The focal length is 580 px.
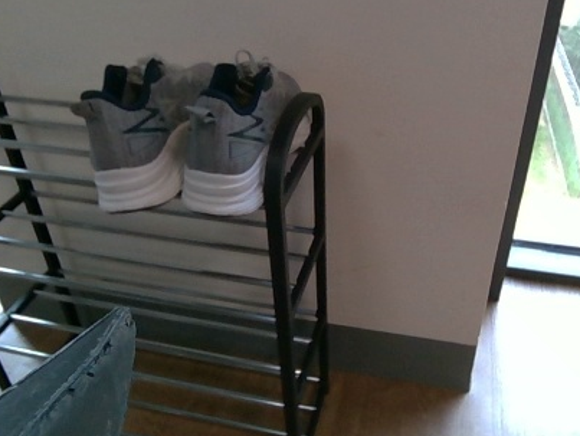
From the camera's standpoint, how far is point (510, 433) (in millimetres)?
891

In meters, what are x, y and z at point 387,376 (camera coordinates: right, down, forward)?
(0.164, 0.263, 0.954)

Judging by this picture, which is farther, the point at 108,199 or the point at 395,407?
the point at 395,407

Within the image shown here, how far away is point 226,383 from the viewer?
0.991m

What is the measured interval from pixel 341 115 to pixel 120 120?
0.795ft

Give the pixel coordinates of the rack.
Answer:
(154,265)

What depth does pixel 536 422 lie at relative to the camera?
2.968 ft

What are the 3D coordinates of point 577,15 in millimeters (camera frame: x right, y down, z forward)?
(492, -348, 936)

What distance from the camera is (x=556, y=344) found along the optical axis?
1037mm

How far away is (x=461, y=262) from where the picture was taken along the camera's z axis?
2.496 ft

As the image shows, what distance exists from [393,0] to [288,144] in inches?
7.54

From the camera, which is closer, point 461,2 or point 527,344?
point 461,2

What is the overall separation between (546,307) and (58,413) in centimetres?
117.9

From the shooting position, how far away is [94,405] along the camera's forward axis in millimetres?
87

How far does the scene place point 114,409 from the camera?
0.094m

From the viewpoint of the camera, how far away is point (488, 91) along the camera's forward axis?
59.8 cm

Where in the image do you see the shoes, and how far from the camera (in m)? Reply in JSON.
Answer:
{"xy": [174, 143], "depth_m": 0.580}

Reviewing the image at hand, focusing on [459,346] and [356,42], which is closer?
[356,42]

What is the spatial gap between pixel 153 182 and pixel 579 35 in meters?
0.796
